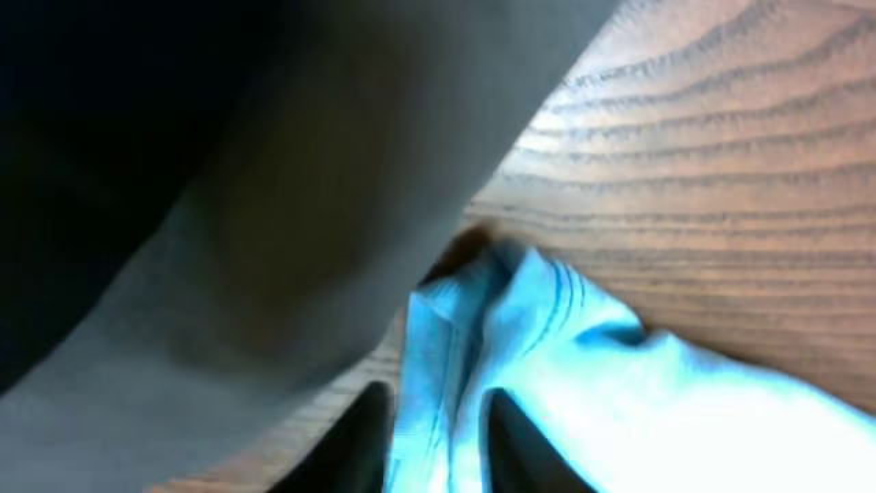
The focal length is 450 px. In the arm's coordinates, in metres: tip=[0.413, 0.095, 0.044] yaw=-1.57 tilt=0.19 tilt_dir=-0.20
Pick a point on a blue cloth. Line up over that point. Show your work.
Blue cloth: at (664, 418)
Where the gripper would land: (430, 314)
Gap right in the image ≈ 0.082 m
Gap up in the image ≈ -0.040 m
Image right, in the arm's axes = (cos(yaw), sin(yaw)) = (cos(-1.57), sin(-1.57)) = (0.001, -1.000)
Image up, in the arm's axes = (-sin(yaw), cos(yaw)) = (1.000, 0.001)
Move = gap right × image right + gap up × image up = 0.082 × (0.001, -1.000) + (-0.040) × (1.000, 0.001) = (-0.040, -0.082) m
Goal = tip + move = (0.413, 0.095) + (-0.040, -0.082) = (0.373, 0.013) m
Length of the move = √((-0.040)² + (-0.082)²) = 0.091 m
Lined up before the move (within 0.02 m)? 0.091 ≥ 0.02, so no
